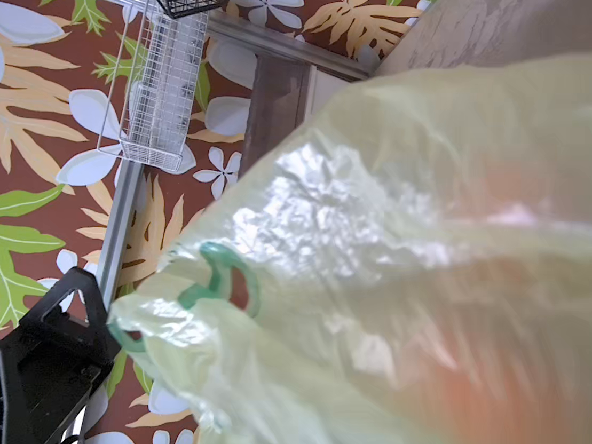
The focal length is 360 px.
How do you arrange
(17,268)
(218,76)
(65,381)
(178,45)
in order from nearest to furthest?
(65,381) < (178,45) < (17,268) < (218,76)

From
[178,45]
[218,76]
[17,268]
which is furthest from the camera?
[218,76]

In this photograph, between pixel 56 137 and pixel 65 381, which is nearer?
pixel 65 381

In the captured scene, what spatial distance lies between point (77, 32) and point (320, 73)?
1.471ft

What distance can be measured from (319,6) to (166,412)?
2.434 feet

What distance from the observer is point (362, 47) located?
0.722 metres

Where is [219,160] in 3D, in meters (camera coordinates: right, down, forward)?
(-0.147, -0.115, 0.752)

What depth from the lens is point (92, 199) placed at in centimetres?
70.0

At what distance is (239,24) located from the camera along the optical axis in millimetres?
736

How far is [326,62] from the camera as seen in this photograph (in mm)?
762

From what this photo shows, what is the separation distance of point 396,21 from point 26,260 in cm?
74.2

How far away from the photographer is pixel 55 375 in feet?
0.922

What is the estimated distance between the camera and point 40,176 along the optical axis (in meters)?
0.687

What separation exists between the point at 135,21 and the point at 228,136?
25.1 cm

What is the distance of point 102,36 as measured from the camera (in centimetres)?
71.7

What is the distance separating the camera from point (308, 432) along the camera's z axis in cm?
12.6

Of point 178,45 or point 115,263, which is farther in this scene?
point 115,263

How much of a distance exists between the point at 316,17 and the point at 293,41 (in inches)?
3.74

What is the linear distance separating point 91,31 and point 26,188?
0.284 metres

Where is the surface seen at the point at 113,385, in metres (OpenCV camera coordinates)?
(-0.317, 0.271, 0.693)

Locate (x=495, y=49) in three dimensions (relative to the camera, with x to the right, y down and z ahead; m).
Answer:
(0.202, -0.162, 0.337)

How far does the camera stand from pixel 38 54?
2.287ft

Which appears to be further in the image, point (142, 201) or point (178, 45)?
point (142, 201)
